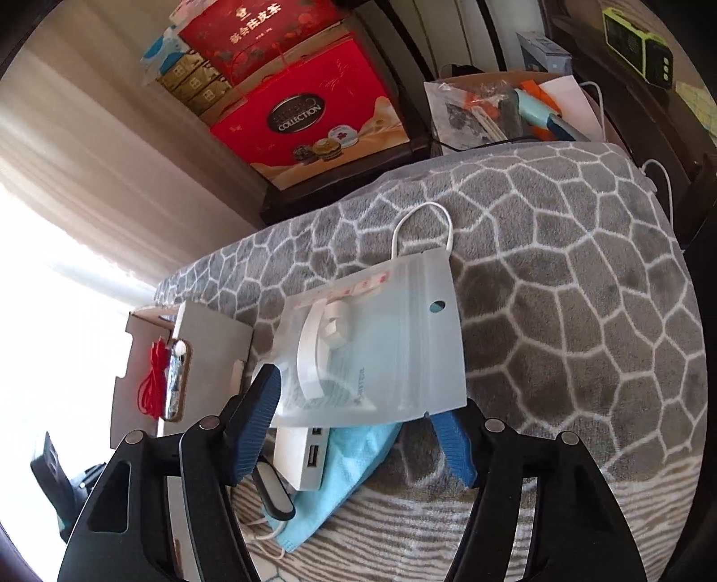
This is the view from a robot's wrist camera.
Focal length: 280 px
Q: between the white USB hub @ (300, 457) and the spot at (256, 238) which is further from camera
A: spot at (256, 238)
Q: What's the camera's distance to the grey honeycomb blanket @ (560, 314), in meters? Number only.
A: 0.108
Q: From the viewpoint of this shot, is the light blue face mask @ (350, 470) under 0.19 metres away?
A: Yes.
